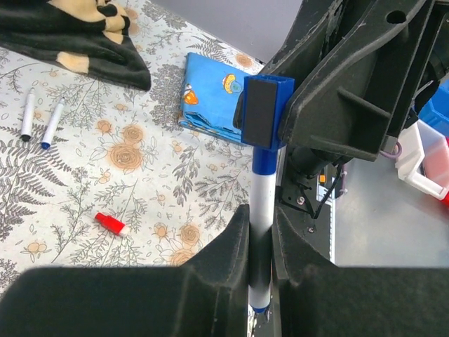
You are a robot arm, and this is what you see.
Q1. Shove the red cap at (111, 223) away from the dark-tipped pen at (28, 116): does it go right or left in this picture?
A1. right

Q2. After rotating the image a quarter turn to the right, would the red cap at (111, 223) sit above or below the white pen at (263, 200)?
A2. above

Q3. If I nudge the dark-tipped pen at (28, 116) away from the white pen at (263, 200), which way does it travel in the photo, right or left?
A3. left

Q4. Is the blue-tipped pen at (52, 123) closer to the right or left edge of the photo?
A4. left

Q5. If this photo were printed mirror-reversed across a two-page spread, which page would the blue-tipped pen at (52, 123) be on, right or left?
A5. right

